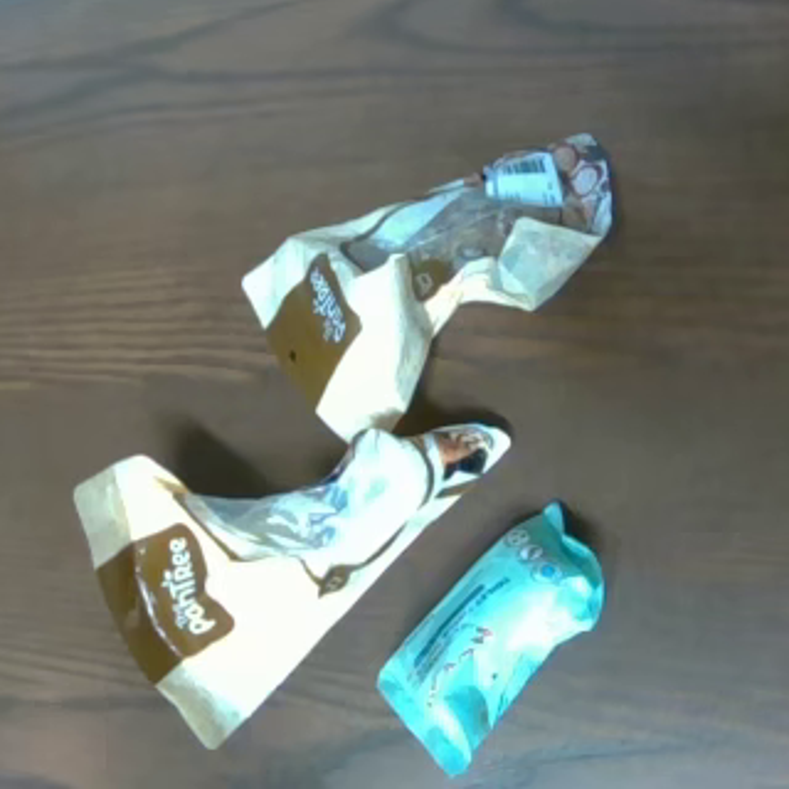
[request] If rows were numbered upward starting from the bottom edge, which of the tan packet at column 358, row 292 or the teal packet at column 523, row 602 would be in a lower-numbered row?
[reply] the teal packet
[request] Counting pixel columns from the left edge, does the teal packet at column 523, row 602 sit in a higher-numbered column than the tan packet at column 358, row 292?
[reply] yes
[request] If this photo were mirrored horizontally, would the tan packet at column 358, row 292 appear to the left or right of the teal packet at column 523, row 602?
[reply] right
